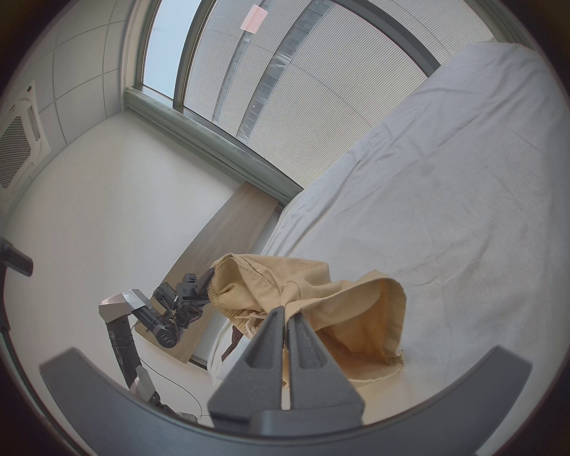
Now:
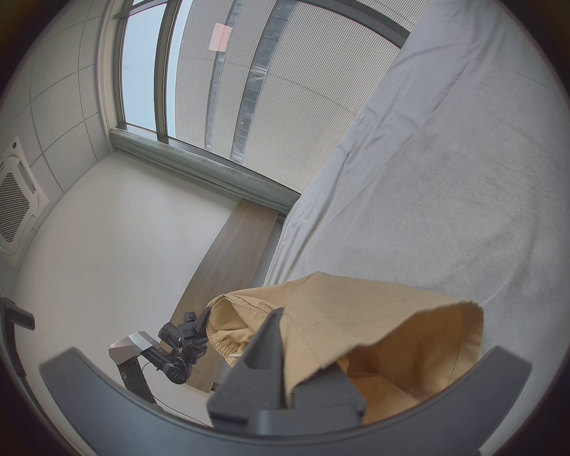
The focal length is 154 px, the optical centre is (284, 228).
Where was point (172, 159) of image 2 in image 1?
[184, 129]
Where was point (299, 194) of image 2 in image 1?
[301, 188]
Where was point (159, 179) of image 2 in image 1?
[167, 147]
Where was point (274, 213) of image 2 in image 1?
[274, 201]
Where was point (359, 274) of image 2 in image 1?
[355, 259]
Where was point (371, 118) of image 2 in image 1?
[385, 135]
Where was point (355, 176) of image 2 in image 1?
[361, 183]
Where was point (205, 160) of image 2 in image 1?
[217, 137]
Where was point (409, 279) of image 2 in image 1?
[394, 264]
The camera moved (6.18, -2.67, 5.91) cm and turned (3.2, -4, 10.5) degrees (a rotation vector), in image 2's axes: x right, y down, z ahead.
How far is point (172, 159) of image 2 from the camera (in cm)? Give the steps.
Match in image 1: (184, 129)
Lens distortion: too large to triangulate
Estimated depth ≈ 120.2 cm
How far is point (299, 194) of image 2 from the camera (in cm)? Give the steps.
Match in image 1: (301, 188)
Lens distortion: small
Without the rotation = (301, 188) rotated by (-3.2, 4, -10.5) degrees = (305, 193)
Shift in x = 305 - 299 = 6 px, too small to triangulate
Estimated depth ≈ 134.3 cm
